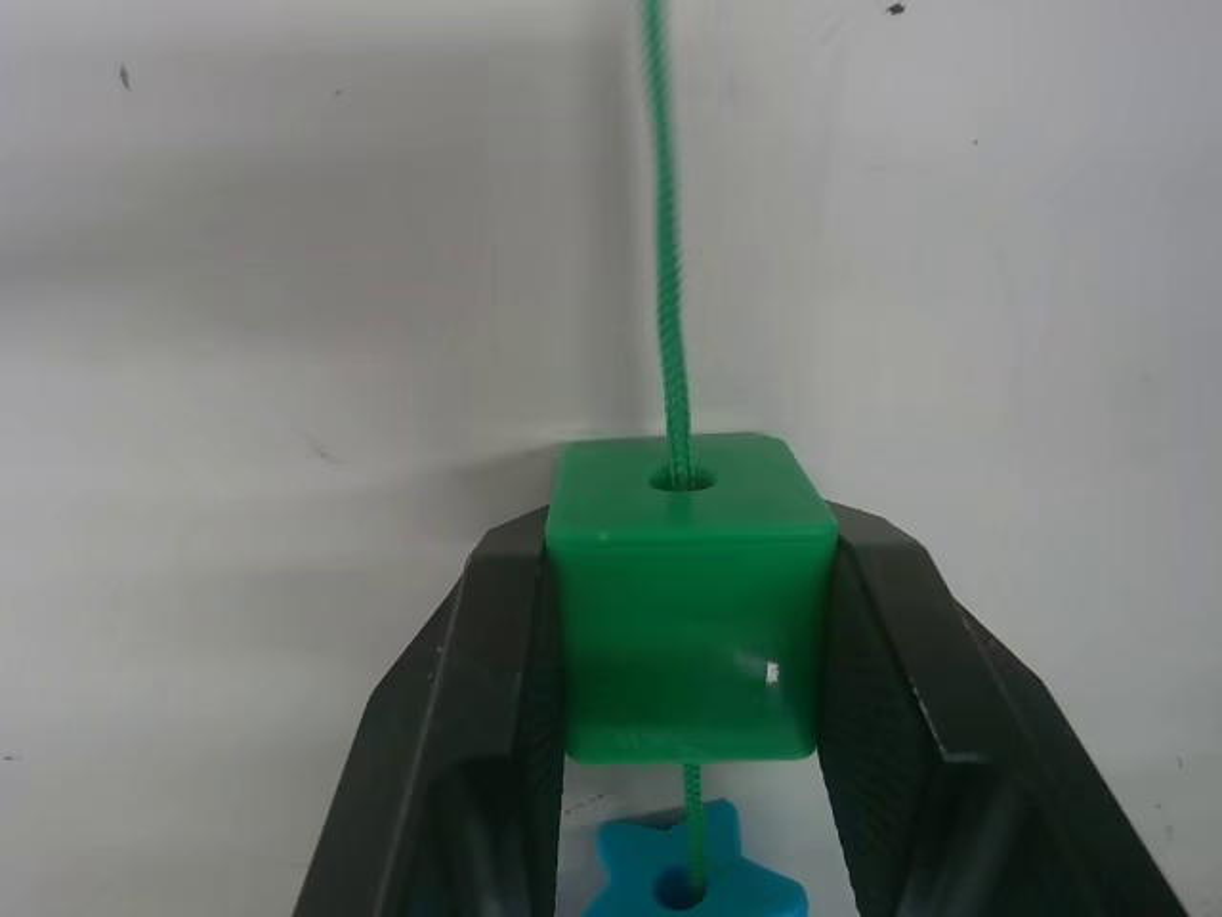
I need to know whether the bright green block at (694, 591) is too wide for fingers that open to 5.8 centimetres. Is it? True or false?
false
Looking at the picture, is the bright green block at (694, 591) down or up from the blue block at (642, 858)? Just say which.
up
